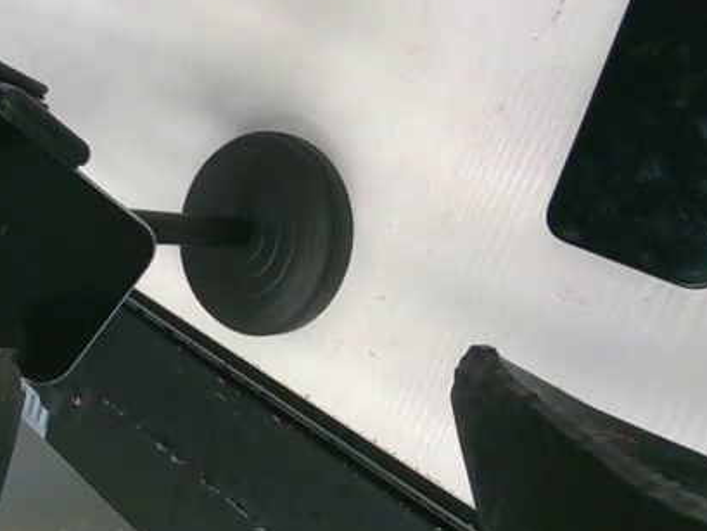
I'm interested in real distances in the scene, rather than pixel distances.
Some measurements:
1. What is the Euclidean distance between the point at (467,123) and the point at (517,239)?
Approximately 60 millimetres
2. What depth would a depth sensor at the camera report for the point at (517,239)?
Approximately 345 millimetres
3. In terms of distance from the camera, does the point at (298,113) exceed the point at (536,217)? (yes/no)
Yes
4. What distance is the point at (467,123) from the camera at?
Approximately 359 millimetres
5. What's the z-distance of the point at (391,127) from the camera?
Approximately 379 millimetres
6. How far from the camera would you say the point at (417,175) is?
Approximately 371 millimetres
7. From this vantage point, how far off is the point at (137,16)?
Approximately 479 millimetres
